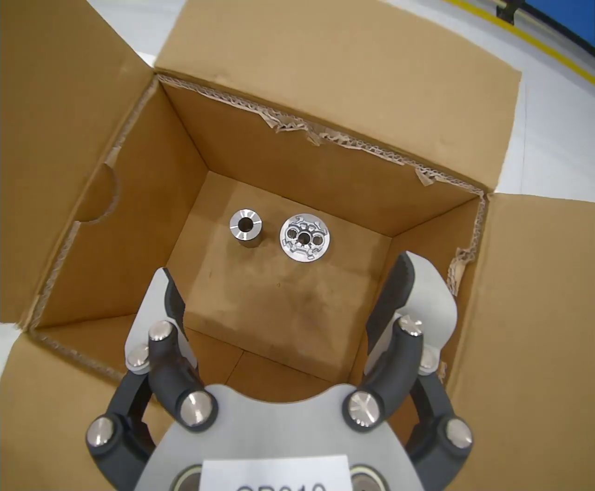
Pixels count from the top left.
The flat metal disc at x=306, y=242 is at a depth of 270 millimeters.
As the crow flies, the flat metal disc at x=306, y=242 to the short metal sleeve at x=246, y=228 is 79 millimeters.
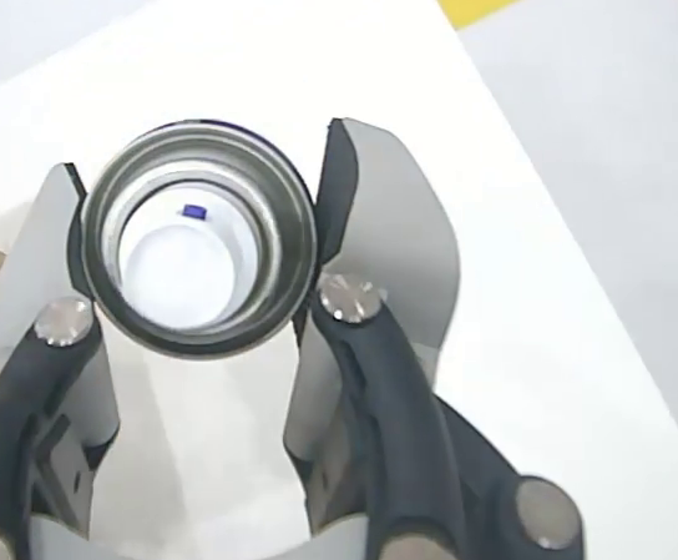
The point at x=654, y=475 is at a depth of 321 millimeters.
As the crow flies, the point at x=497, y=70 to the point at x=386, y=8 is 687 millimeters.
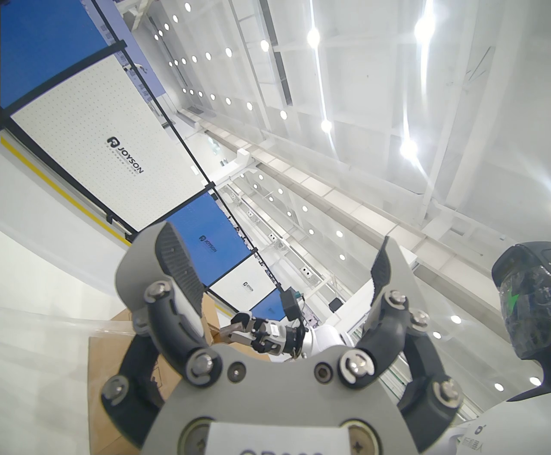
The box at x=112, y=344 is at a depth of 379 millimeters.
As the crow flies, the box at x=112, y=344 to the point at x=263, y=288 is 4165 millimeters.
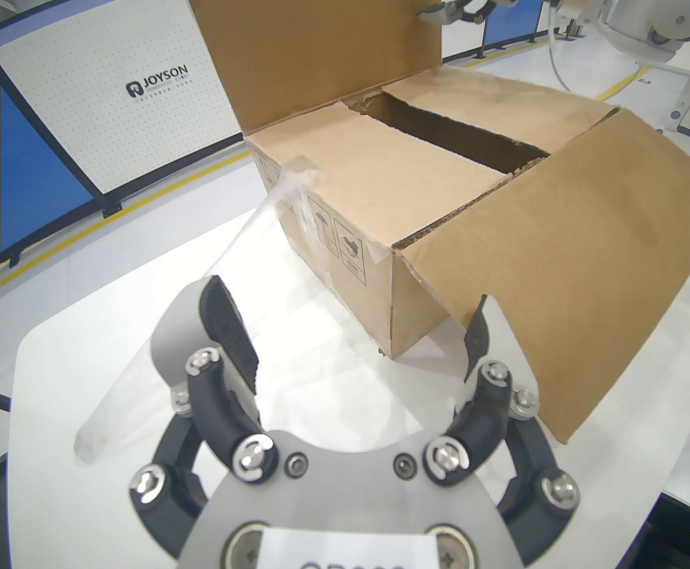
The point at x=599, y=285 is at a depth of 142 millimeters.
As the crow flies, the point at x=416, y=153 to the point at x=556, y=351 is 158 millimeters.
